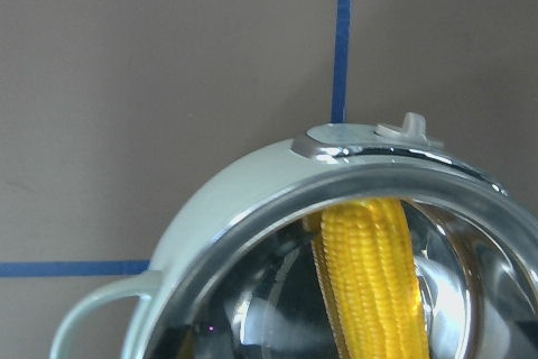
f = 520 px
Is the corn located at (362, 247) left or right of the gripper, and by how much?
Right 1.8cm.

